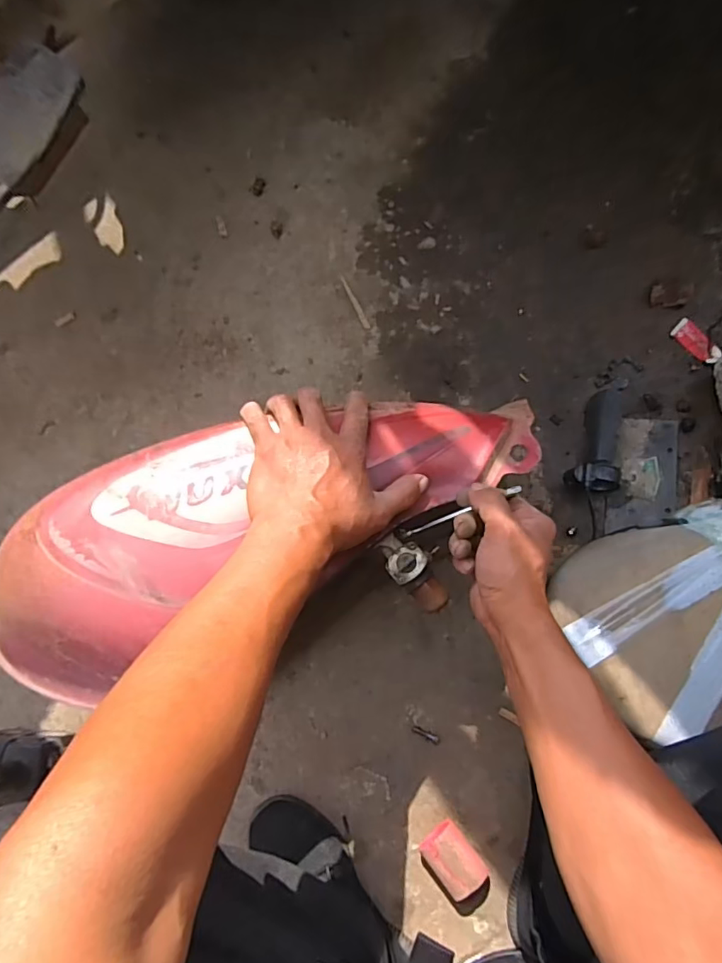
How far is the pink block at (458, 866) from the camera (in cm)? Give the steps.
Edge pixels: (430, 831), (477, 893)
Real size: about 8.7 cm
Size in the image = sqrt((477 - 430)^2 + (893 - 831)^2) = 78 px
Focal length: about 550 px
Distance from the camera = focal length * real size / size in the image = 550 * 8.7 / 78 = 61.3 cm
